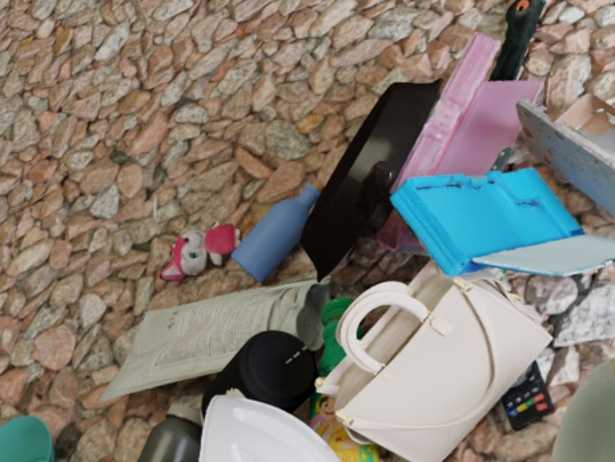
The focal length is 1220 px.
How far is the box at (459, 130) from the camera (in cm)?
126.0
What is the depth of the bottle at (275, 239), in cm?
138.3
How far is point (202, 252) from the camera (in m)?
1.419
